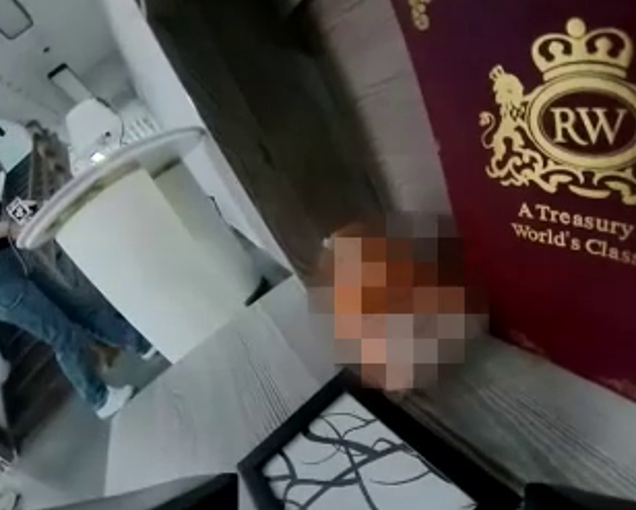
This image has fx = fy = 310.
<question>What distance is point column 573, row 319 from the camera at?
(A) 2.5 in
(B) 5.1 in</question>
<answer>B</answer>
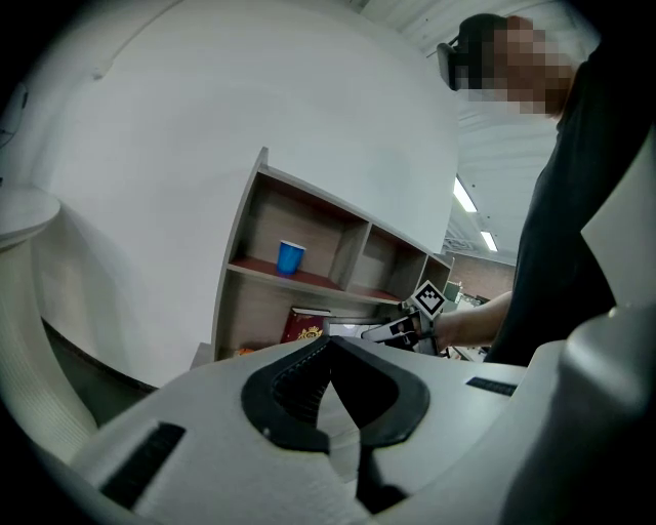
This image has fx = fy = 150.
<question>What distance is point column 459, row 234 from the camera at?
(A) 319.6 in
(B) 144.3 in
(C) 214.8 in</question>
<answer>B</answer>
